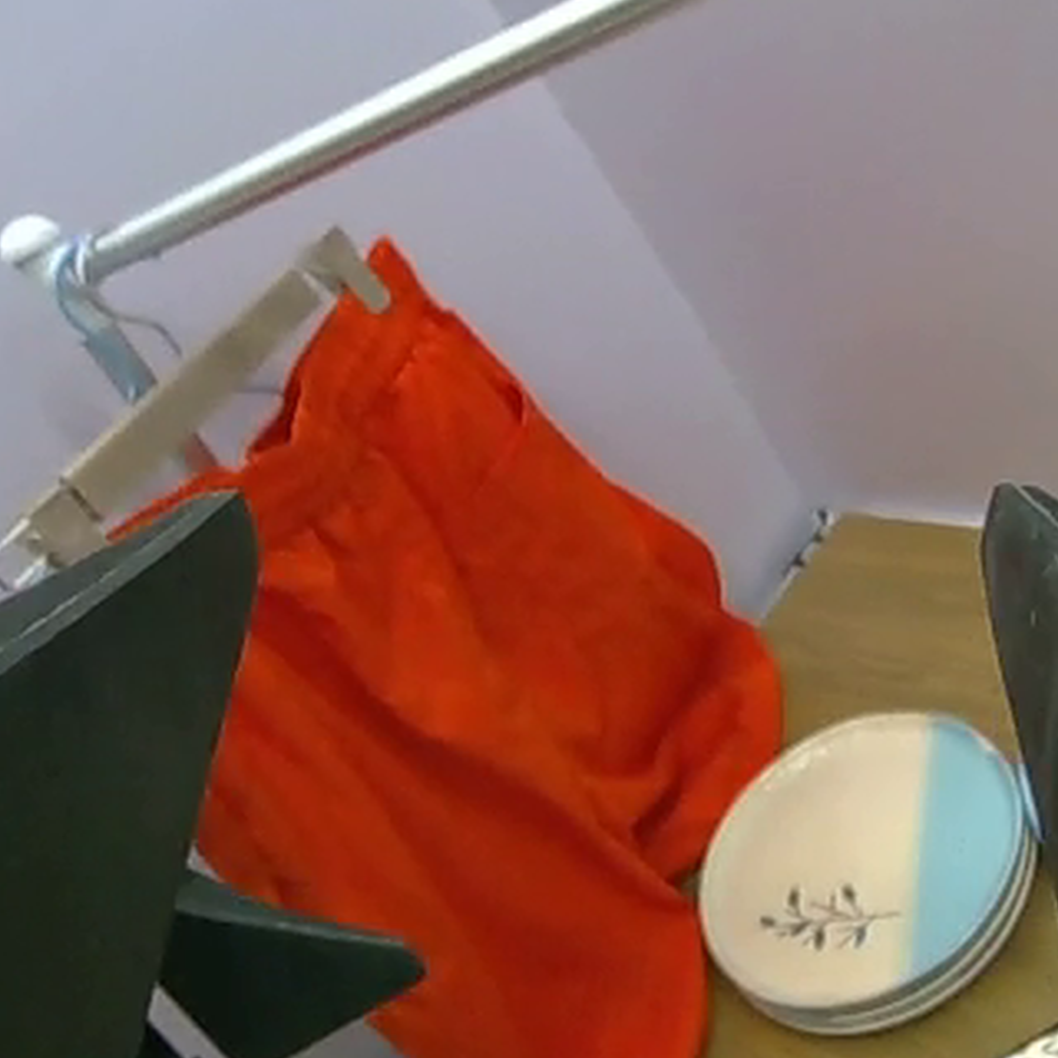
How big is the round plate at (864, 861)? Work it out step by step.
Real size ≈ 20.5 cm
Opposite edges: (721, 968), (999, 760)
Size in pixels = √((999 - 721)² + (968 - 760)²) = 347 px
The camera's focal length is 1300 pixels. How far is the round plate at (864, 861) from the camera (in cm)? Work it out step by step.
Distance = focal length · real size / size in pixels = 1300 · 20.5 / 347 = 76.8 cm
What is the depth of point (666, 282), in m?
1.069
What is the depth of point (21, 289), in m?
0.750
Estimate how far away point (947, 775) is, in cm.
79.3
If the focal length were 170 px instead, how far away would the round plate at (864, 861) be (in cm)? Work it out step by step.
Distance = focal length · real size / size in pixels = 170 · 20.5 / 347 = 10.0 cm
